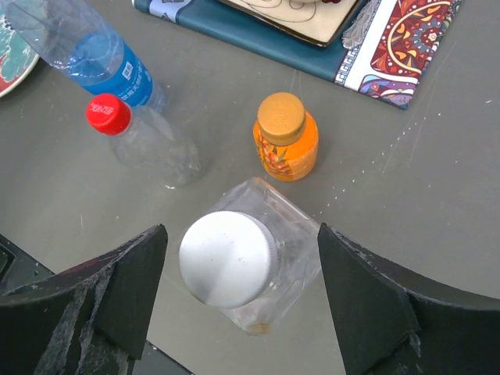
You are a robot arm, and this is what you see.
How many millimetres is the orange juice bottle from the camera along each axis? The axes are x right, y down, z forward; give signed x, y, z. 29, -49, 245
